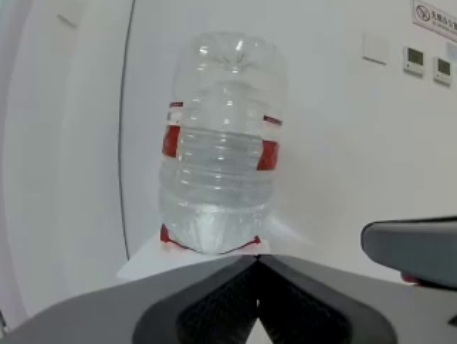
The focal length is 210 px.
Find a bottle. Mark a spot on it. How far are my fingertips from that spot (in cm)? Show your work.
Where the fingertips would meet: pixel (270, 243), depth: about 11.0 cm
Bottle: pixel (219, 151), depth: about 36.6 cm
Ahead = object depth - fingertip depth = 36.6 - 11.0 = 25.6 cm
Right of the fingertips: about -7.2 cm
Down from the fingertips: about -4.3 cm
Distance = sqrt(ahead^2 + right^2 + down^2) = sqrt(25.6^2 + (-7.2)^2 + (-4.3)^2) = 26.9 cm
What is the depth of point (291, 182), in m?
0.62
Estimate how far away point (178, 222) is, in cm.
38.8
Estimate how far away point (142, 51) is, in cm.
58.7
